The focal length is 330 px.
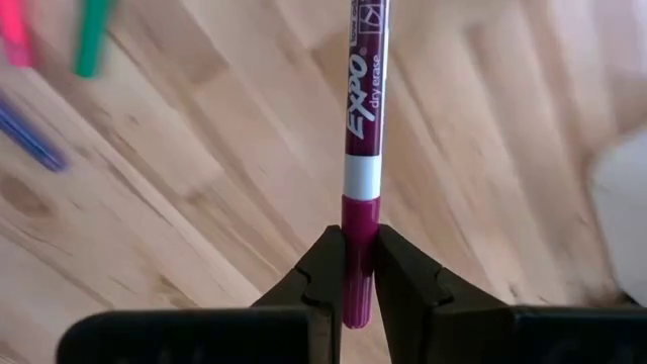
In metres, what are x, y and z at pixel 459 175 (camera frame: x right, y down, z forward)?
(0.100, -0.005, 0.251)

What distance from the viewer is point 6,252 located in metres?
0.211

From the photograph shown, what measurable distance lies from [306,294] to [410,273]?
0.077 ft

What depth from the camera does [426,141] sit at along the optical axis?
234mm

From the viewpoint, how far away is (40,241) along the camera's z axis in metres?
0.213

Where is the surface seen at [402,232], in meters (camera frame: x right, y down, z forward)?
(0.059, 0.040, 0.262)

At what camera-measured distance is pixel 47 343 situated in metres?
0.243

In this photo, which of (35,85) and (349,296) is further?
(35,85)

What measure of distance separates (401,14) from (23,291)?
1.022 ft

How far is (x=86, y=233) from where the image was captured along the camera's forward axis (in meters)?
0.216

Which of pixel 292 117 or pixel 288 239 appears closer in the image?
pixel 292 117

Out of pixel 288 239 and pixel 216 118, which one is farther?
pixel 288 239

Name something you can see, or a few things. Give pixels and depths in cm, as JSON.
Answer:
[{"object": "maroon cap", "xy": [361, 131], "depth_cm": 8.6}]

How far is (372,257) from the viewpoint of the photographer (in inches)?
3.83

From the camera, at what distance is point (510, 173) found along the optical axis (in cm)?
25.9

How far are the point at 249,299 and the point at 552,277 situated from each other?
0.286 metres

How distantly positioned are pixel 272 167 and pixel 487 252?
0.665 ft

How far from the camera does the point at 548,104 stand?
240mm
